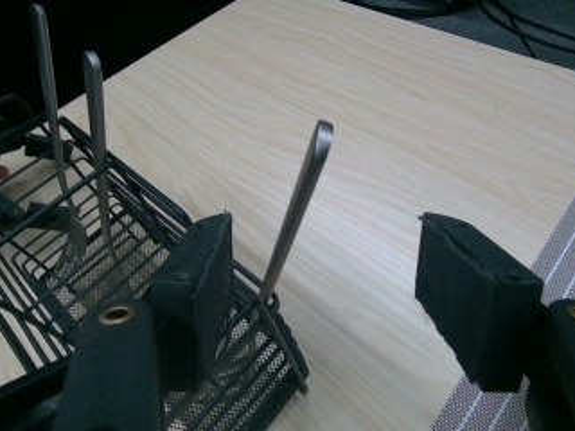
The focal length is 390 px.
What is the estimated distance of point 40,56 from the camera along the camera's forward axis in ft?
0.676

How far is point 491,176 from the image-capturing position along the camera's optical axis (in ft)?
1.054

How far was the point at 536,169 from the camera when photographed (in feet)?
1.047

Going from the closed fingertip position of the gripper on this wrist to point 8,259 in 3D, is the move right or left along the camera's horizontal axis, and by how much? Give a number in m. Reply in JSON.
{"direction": "left", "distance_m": 0.254}

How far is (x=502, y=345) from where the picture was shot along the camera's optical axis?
2.82 inches

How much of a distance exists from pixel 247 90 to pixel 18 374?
33.4 cm

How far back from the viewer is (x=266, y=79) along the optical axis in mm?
445

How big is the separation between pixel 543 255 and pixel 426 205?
0.088 m

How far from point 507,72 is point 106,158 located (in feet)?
1.302

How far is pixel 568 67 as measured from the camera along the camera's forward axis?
4.314 feet

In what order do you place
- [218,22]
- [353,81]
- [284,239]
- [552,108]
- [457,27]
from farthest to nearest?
[457,27]
[218,22]
[353,81]
[552,108]
[284,239]

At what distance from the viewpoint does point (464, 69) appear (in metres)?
0.409

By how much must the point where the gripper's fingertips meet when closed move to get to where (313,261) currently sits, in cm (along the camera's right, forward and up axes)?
(1.0, 18.6, -2.9)

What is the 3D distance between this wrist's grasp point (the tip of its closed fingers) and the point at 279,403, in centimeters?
16.1

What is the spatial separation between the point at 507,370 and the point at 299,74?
0.417m

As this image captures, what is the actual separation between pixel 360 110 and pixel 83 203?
0.917 ft

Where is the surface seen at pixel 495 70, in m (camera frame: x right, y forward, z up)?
(0.216, 0.401, 0.151)

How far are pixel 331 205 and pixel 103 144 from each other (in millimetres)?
197

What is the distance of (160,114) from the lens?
435mm

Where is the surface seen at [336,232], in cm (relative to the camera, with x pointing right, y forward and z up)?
(3.9, 31.1, -1.4)

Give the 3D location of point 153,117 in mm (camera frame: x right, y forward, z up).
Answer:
(-148, 433, 108)

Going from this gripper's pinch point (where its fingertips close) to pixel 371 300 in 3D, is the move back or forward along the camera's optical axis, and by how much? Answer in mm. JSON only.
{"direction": "forward", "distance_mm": 161}

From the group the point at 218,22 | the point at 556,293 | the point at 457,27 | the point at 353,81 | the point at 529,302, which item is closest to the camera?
the point at 529,302

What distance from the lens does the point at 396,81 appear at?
0.411m

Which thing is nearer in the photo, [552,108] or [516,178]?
[516,178]

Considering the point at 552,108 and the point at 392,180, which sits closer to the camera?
the point at 392,180
